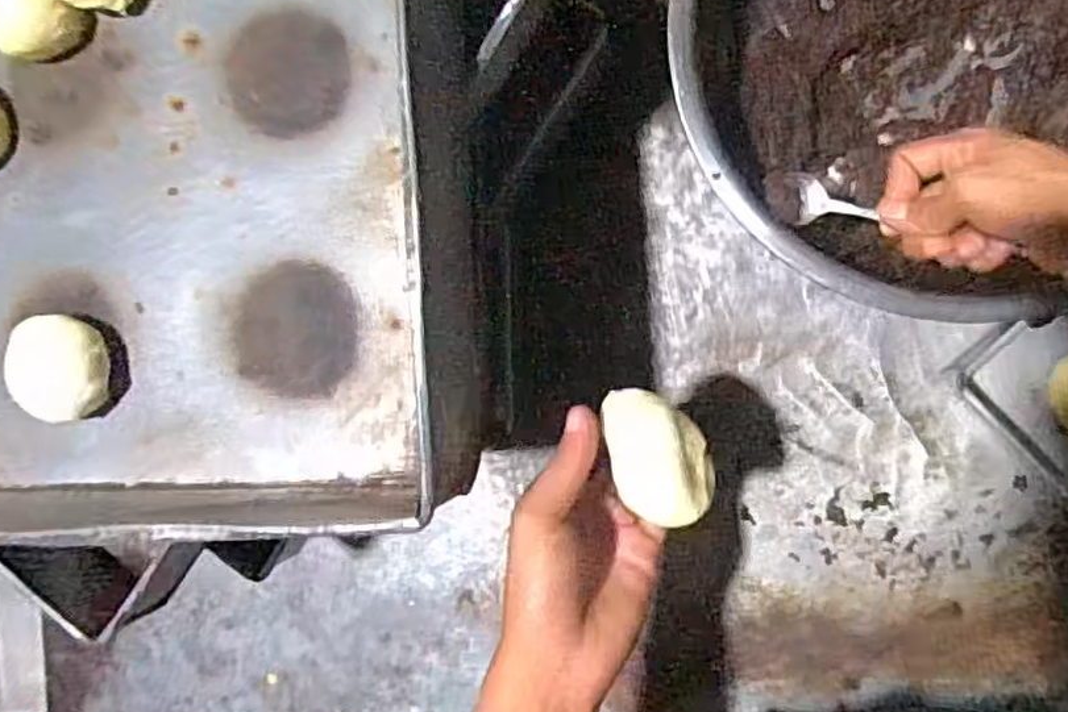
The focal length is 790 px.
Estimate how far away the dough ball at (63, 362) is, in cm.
40.1
